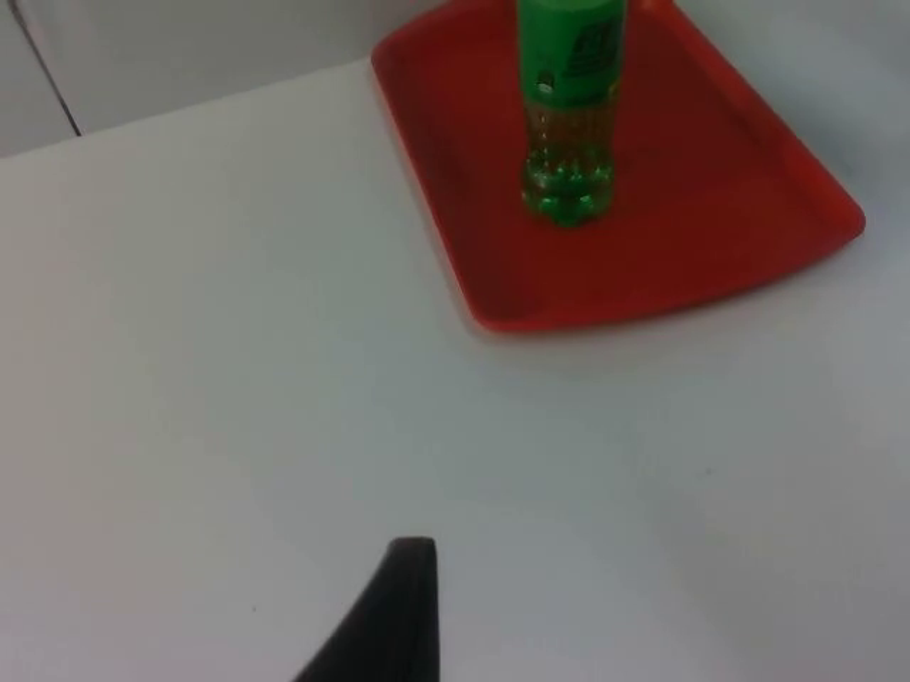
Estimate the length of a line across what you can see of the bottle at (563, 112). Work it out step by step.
Physical size: about 5.4 cm
Edges: (525, 112), (614, 112)
Apparent size = 614 - 525 = 89 px
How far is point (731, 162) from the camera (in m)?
0.611
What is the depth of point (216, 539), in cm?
46.0
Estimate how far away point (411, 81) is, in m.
0.706
